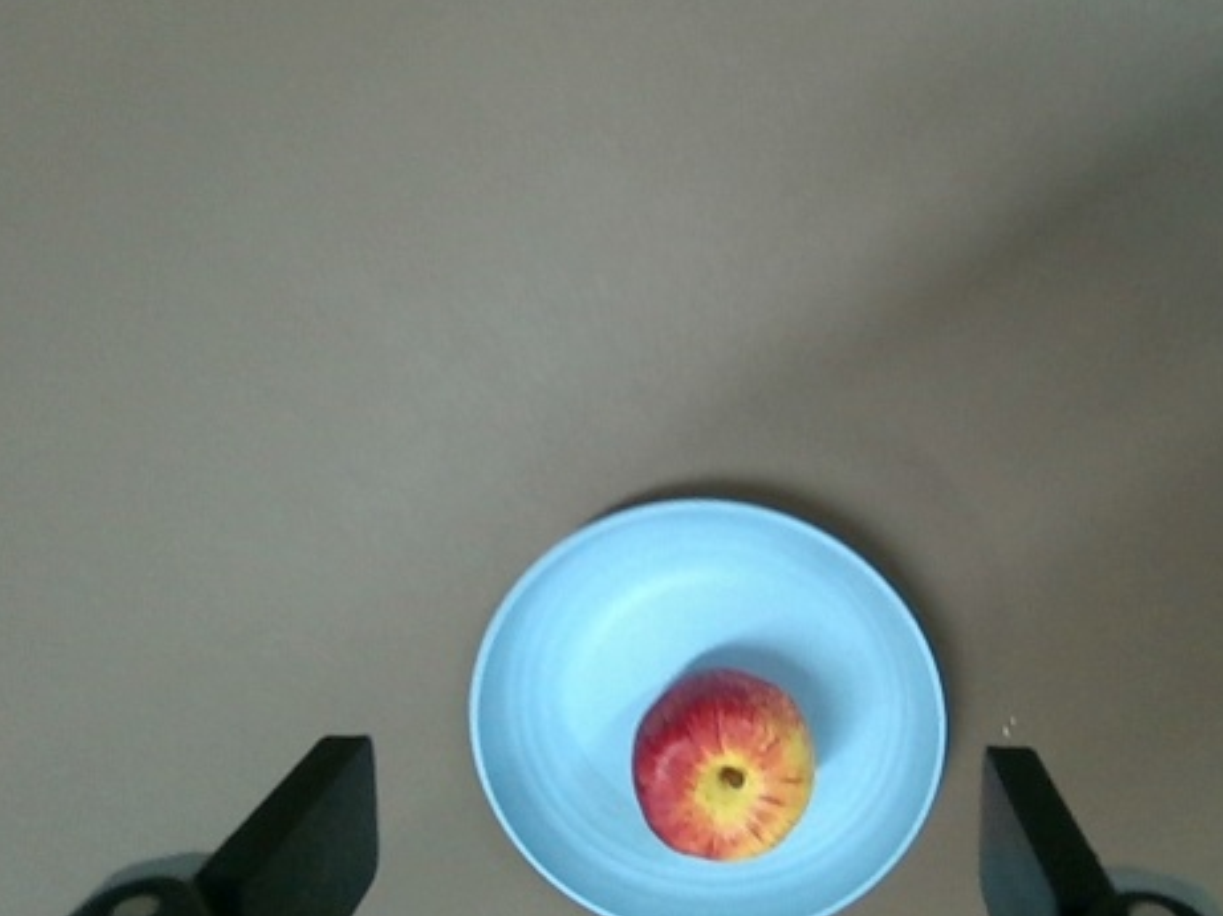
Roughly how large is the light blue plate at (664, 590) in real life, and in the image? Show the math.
Physical size: about 19.8 cm
Edge pixels: (543, 557), (872, 886)
Size in pixels = sqrt((872 - 543)^2 + (886 - 557)^2) = 465 px
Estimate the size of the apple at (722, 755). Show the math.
Physical size: about 7.1 cm
Edge pixels: (722, 670), (722, 858)
Size in pixels = 858 - 670 = 188 px
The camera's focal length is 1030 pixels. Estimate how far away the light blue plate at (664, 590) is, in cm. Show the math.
Distance = focal length * physical size / size in pixels = 1030 * 19.8 / 465 = 43.9 cm
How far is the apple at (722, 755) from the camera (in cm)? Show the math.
Distance = focal length * physical size / size in pixels = 1030 * 7.1 / 188 = 38.9 cm
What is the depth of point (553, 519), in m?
0.441
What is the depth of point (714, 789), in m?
0.391
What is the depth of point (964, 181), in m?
0.406
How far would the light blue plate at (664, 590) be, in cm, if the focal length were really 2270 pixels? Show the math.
Distance = focal length * physical size / size in pixels = 2270 * 19.8 / 465 = 96.7 cm
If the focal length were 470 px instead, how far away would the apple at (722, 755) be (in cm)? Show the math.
Distance = focal length * physical size / size in pixels = 470 * 7.1 / 188 = 17.8 cm
